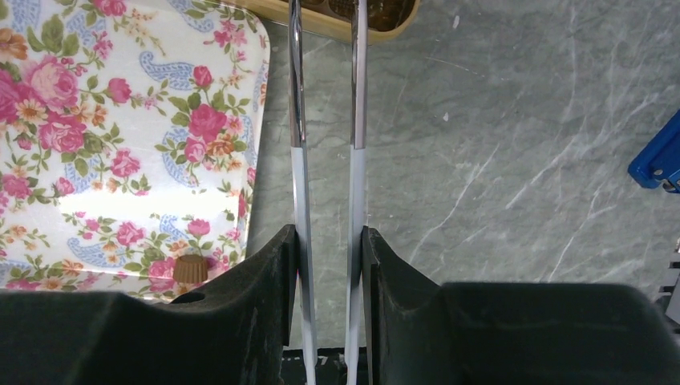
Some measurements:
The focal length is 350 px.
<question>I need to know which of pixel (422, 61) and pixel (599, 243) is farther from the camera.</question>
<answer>pixel (599, 243)</answer>
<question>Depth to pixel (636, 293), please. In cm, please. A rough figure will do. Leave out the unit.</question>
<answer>3</answer>
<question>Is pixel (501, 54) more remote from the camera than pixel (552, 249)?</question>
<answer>no</answer>
